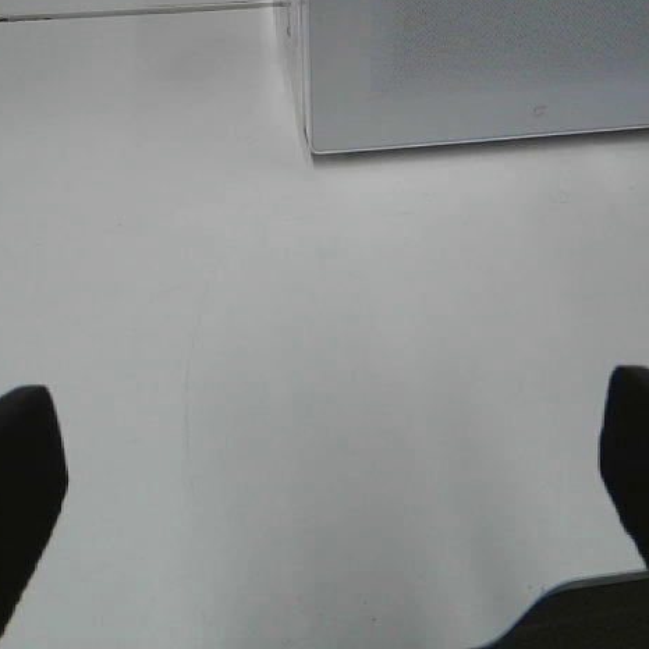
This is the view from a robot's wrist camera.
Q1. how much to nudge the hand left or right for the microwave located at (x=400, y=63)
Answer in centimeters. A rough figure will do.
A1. 5cm right

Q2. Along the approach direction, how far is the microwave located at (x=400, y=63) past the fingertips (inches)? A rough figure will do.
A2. 16in

